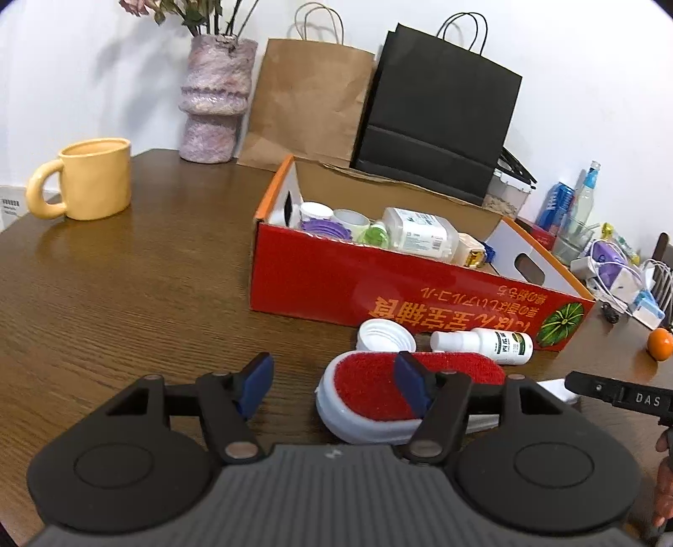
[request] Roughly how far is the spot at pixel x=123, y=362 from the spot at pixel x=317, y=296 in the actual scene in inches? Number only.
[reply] 5.4
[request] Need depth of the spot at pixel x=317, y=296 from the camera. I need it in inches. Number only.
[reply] 8.6
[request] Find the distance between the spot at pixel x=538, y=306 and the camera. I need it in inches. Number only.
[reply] 9.2
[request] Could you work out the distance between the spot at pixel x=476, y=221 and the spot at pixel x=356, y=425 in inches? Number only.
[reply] 15.4
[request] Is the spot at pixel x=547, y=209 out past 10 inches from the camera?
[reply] Yes.
